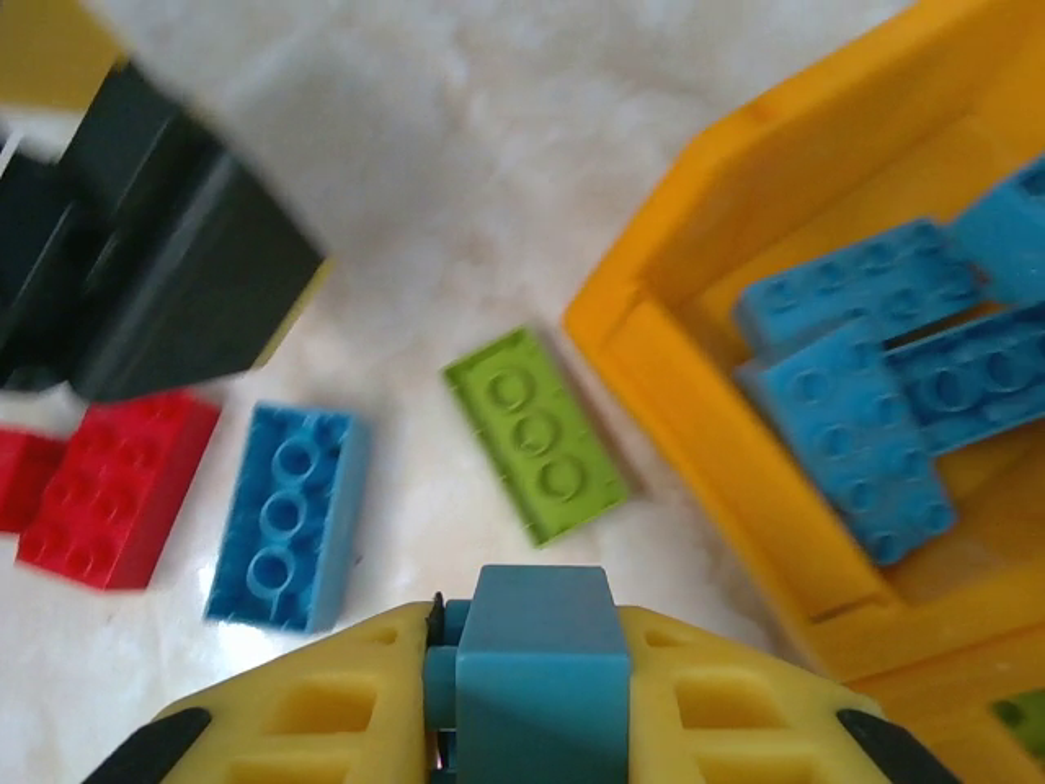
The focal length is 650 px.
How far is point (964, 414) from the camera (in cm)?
17.8
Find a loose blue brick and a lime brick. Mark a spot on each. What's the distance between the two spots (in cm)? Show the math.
Loose blue brick: pixel (286, 515), depth: about 18.9 cm
Lime brick: pixel (538, 432), depth: about 19.9 cm
Offset across the image: about 7.8 cm
Depth offset = 19.9 - 18.9 = 1.0 cm
Distance = sqrt(offset across the image^2 + depth offset^2) = sqrt(7.8^2 + 1.0^2) = 7.9 cm
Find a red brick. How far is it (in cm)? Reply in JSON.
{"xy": [115, 492], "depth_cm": 19.1}
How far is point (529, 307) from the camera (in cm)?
22.1
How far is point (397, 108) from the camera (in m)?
0.25
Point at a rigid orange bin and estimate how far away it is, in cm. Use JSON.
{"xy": [653, 327], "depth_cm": 16.7}
